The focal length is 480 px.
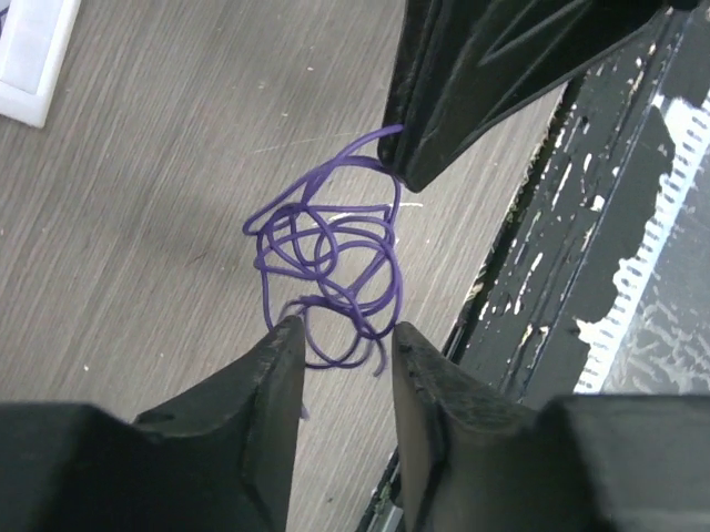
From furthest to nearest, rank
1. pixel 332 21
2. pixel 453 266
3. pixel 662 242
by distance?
1. pixel 662 242
2. pixel 453 266
3. pixel 332 21

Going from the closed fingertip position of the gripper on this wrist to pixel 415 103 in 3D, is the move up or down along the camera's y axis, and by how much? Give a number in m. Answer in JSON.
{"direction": "up", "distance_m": 0.059}

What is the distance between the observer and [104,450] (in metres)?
0.041

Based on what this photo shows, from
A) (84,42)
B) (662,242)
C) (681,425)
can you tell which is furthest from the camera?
(662,242)

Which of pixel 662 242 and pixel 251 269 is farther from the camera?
pixel 662 242

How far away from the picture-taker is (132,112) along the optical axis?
291mm

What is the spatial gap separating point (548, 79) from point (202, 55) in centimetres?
23.8

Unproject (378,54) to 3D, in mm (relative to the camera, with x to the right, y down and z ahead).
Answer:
(16, -143, 324)

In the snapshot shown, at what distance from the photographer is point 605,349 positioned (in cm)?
38.5

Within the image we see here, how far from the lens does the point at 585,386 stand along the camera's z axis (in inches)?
15.10

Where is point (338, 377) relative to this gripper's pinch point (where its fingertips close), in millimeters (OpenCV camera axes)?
(-8, 60, 188)

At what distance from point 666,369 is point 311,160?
341 millimetres

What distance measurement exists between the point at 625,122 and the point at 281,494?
0.383 meters

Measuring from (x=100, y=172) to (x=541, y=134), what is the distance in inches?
12.03

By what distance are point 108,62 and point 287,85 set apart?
0.354 feet

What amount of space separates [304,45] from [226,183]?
10.3 centimetres

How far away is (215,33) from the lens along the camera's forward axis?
0.979ft

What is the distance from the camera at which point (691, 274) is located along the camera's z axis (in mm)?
399

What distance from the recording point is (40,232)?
0.936 feet

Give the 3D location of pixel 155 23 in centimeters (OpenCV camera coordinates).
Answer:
(-12.1, -14.7, 29.0)

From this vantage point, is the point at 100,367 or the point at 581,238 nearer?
the point at 100,367

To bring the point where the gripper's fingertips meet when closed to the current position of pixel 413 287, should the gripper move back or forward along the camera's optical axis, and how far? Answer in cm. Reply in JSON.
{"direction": "forward", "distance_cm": 19.6}

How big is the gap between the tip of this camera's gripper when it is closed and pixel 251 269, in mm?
180

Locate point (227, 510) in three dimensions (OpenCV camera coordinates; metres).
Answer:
(-0.018, 0.035, 0.068)

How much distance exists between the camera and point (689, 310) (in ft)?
1.316

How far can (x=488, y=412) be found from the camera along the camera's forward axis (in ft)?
0.243

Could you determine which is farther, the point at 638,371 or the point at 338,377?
the point at 638,371
